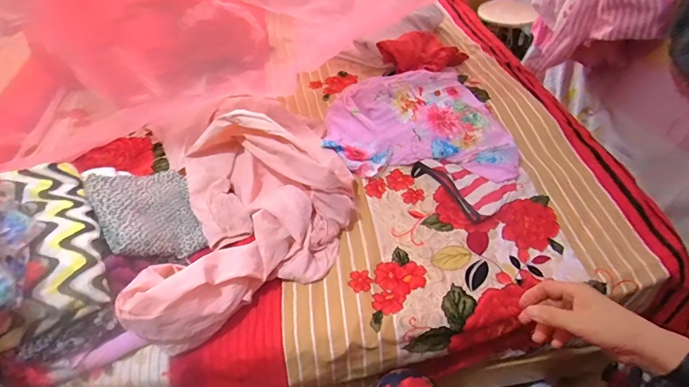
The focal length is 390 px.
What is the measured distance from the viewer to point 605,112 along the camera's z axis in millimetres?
1175

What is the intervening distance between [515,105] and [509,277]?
0.43m

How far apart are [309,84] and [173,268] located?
24.24 inches

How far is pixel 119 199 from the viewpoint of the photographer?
659 millimetres

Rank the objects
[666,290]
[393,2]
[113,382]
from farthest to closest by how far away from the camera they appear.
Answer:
[393,2] → [666,290] → [113,382]

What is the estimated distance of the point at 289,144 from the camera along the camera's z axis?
0.67 meters

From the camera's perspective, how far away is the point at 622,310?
425 millimetres

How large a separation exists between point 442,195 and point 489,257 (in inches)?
5.72

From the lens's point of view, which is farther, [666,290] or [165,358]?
[666,290]

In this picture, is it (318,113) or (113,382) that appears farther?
(318,113)

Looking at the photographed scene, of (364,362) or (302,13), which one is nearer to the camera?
(364,362)

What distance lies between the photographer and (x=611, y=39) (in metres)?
1.01

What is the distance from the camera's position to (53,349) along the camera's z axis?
0.53 metres

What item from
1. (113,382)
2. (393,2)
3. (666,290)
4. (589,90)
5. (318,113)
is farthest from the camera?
(589,90)

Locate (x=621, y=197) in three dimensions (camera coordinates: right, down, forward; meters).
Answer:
(0.503, 0.008, 0.711)

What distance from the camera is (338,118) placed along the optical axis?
0.83 metres

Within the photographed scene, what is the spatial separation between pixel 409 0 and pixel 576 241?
0.77 meters

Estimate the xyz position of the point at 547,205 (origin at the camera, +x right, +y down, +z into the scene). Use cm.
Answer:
(37.4, 2.3, 72.3)

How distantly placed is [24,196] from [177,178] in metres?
0.24

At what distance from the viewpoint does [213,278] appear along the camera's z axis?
1.887ft

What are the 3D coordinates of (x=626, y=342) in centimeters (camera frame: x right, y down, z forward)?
(29.4, 15.5, 40.9)

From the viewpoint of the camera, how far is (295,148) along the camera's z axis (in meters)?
0.67

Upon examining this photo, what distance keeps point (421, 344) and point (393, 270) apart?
0.12 metres
